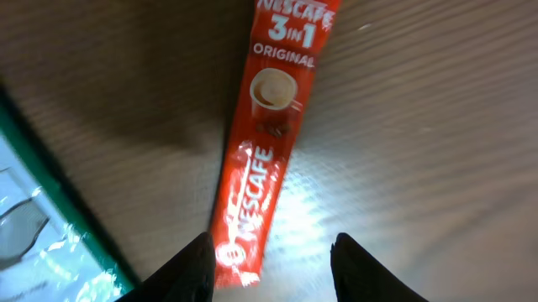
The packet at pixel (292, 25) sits 8cm from the gripper's fingertips.
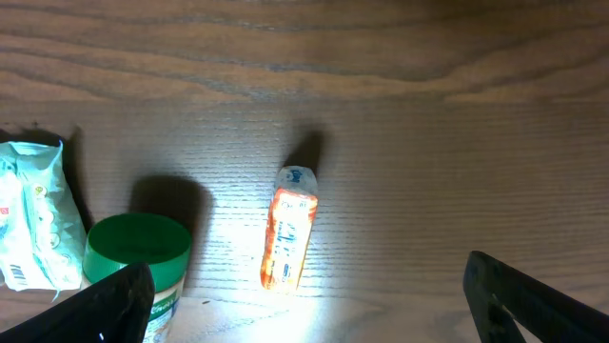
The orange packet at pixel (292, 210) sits 9cm from the gripper's fingertips.
